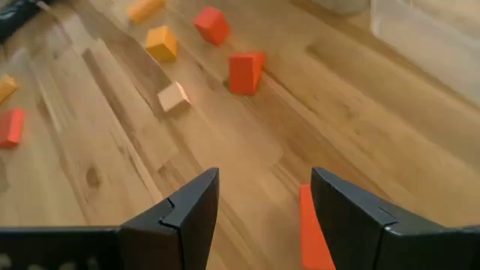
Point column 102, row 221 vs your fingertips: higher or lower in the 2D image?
lower
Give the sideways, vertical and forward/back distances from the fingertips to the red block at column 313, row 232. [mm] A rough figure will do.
46 millimetres right, 90 millimetres down, 63 millimetres forward
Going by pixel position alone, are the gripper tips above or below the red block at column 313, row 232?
above
